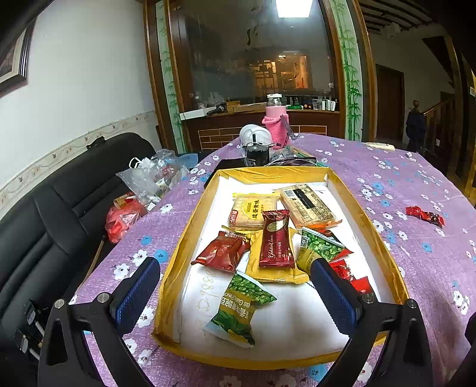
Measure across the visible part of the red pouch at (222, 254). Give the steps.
Actual size ≈ 4.0 cm
Edges: (209, 242), (236, 267)
Apparent size = √((236 - 209)² + (267 - 242)²) = 37 px
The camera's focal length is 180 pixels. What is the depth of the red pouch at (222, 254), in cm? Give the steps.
Depth = focal length · actual size / apparent size = 180 · 4.0 / 37 = 19.5 cm
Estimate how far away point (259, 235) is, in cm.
21.1
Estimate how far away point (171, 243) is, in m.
0.256
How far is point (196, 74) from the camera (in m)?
1.261
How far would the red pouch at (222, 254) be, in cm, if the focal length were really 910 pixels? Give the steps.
Depth = focal length · actual size / apparent size = 910 · 4.0 / 37 = 98.4 cm
